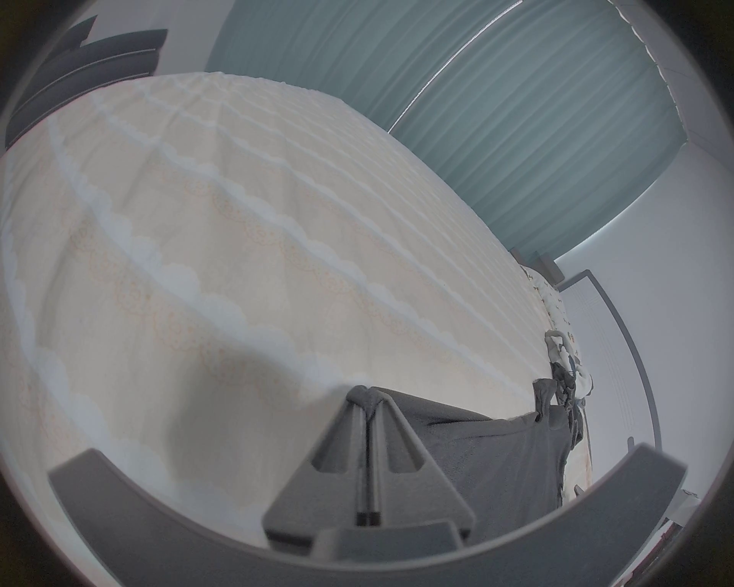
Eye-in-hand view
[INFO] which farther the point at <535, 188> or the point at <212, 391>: The point at <535, 188>.
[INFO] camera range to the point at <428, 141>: 40.7 in.
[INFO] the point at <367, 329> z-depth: 5.2 in.
